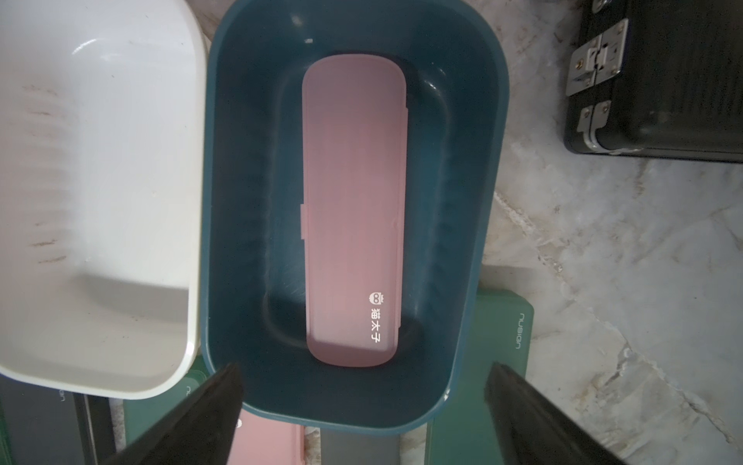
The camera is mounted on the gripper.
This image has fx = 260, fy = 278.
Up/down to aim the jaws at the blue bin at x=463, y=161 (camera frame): Up
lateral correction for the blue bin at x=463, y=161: Right
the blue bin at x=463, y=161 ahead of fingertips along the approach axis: 5 inches
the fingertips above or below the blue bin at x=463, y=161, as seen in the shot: Below
